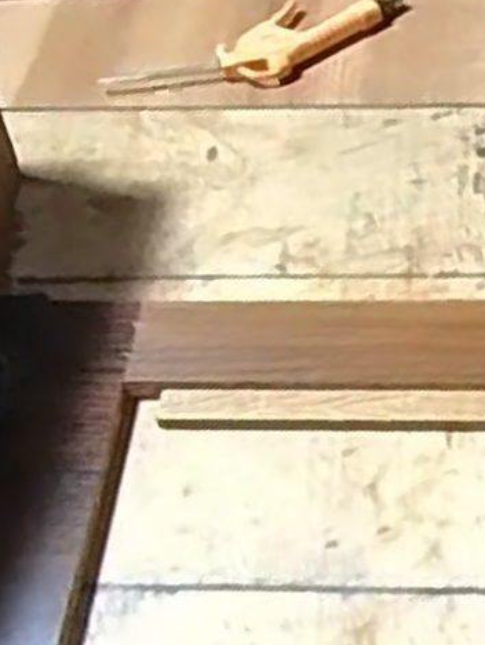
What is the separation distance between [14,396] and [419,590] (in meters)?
0.26

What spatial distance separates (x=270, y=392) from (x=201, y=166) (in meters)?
0.22

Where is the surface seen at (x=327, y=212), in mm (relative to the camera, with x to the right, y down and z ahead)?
(57, -74, 748)

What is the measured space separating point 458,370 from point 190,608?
0.19m

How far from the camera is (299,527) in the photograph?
1.968 ft

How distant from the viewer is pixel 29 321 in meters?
0.69

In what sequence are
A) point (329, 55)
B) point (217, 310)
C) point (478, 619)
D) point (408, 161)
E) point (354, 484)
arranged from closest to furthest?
1. point (478, 619)
2. point (354, 484)
3. point (217, 310)
4. point (408, 161)
5. point (329, 55)

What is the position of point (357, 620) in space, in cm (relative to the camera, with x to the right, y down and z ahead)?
(5.7, 14.2, 56.1)

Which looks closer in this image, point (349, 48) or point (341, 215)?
point (341, 215)

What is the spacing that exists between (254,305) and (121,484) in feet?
0.43

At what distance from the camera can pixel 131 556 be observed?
0.60m

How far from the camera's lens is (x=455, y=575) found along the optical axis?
569 millimetres

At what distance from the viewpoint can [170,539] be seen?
0.60 metres

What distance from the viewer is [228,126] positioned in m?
0.82

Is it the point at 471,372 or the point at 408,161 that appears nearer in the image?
the point at 471,372

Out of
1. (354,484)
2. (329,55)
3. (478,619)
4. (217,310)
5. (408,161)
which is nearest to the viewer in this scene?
(478,619)

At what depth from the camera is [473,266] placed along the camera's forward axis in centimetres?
69.8

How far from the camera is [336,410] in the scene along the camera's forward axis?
63.1 cm

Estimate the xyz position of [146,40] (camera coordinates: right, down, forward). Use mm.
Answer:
(-84, -244, 949)

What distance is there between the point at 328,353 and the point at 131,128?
0.28 m

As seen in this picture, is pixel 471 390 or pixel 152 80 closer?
pixel 471 390

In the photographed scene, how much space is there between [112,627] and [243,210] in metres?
0.30

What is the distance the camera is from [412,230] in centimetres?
72.6
